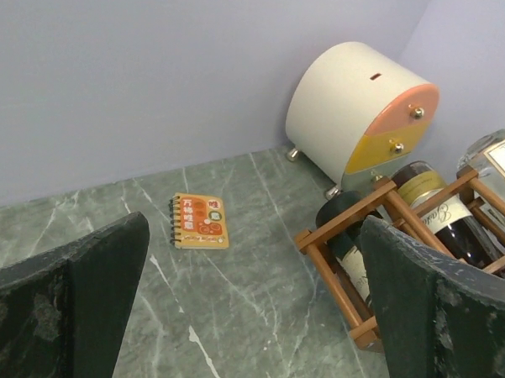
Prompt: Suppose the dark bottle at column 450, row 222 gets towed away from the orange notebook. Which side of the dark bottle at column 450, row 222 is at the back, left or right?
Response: left

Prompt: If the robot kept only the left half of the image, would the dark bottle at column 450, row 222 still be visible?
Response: no

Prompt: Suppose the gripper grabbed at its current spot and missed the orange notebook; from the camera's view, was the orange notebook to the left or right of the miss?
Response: left

